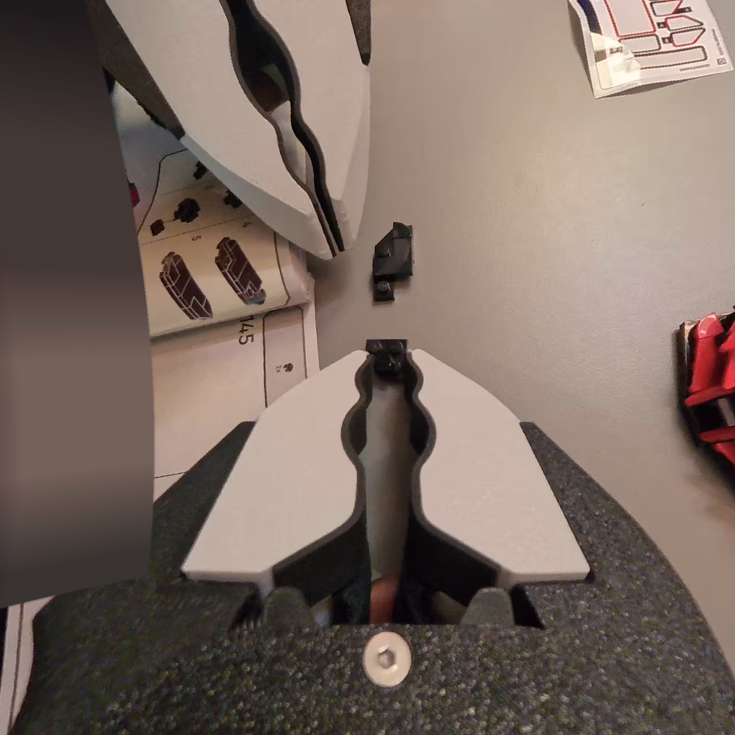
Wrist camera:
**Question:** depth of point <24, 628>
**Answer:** The range from the camera to point <24, 628> is 15.0 cm.

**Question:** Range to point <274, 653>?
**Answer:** The camera is separated from point <274, 653> by 5.0 cm.

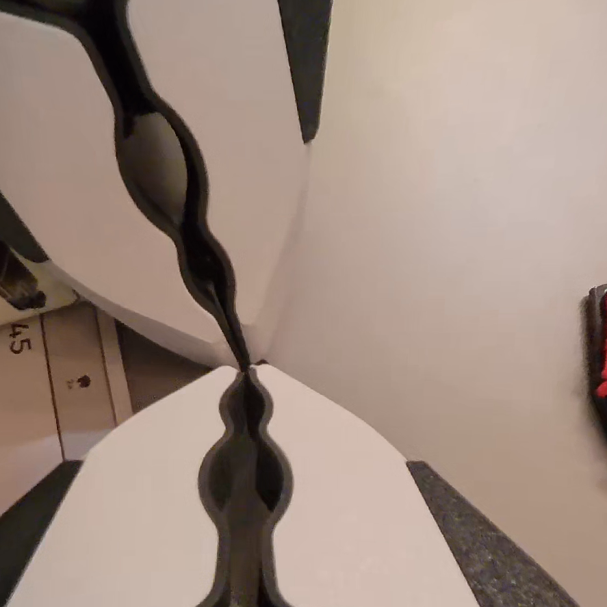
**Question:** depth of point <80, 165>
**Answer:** The range from the camera to point <80, 165> is 10.6 cm.

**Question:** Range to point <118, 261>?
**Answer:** The camera is separated from point <118, 261> by 11.5 cm.

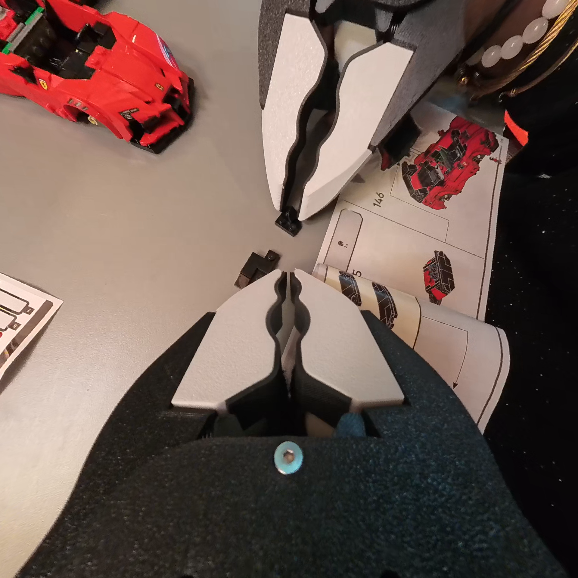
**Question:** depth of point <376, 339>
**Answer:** The range from the camera to point <376, 339> is 8.3 cm.

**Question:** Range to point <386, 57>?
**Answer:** The camera is separated from point <386, 57> by 11.2 cm.

